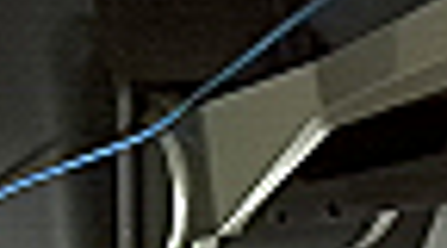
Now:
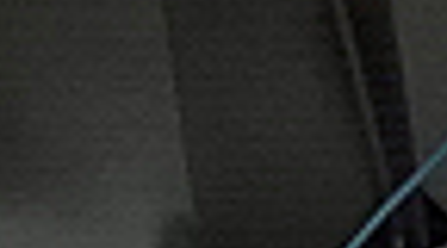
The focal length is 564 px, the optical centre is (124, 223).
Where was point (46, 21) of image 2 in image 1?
out of view
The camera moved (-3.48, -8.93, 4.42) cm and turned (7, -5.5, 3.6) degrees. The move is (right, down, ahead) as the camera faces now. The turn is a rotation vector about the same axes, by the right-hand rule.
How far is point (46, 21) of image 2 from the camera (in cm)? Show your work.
Same point in image 1: out of view, so can't triangulate
Depth ≈ 34.1 cm
